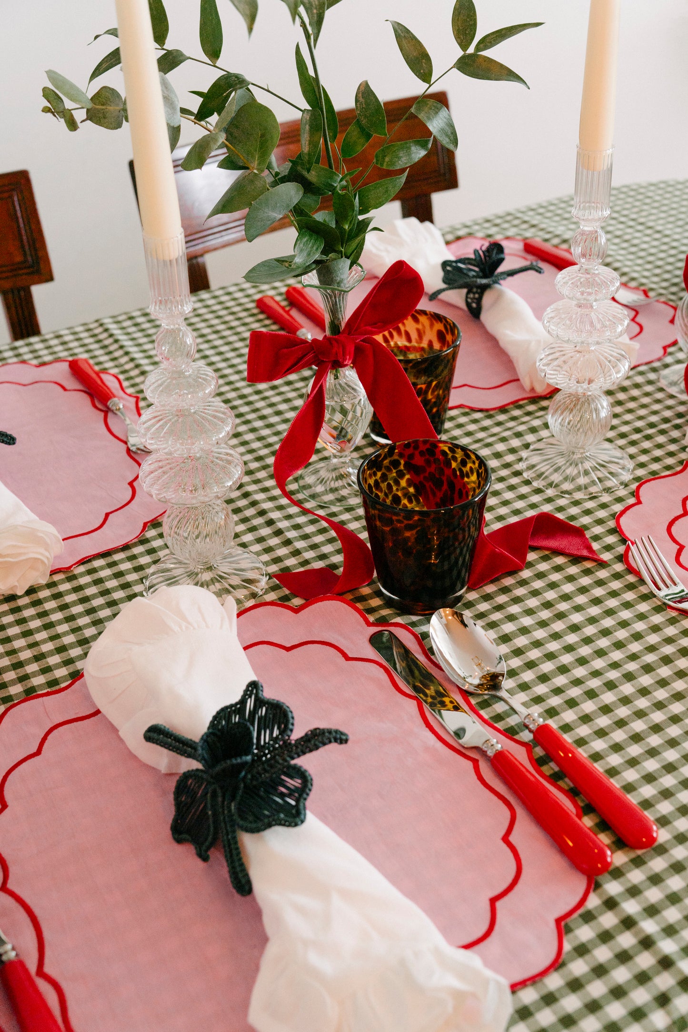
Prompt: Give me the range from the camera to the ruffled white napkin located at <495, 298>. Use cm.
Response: It's roughly 122.6 cm from the lens.

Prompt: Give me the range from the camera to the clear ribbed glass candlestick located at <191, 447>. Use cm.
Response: It's roughly 91.4 cm from the lens.

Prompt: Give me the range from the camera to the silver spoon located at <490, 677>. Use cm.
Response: It's roughly 89.1 cm from the lens.

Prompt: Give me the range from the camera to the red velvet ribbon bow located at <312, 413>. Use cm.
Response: It's roughly 98.5 cm from the lens.

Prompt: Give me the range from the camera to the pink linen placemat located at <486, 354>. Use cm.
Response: It's roughly 121.4 cm from the lens.

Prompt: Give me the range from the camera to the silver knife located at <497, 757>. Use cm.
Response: It's roughly 83.4 cm from the lens.

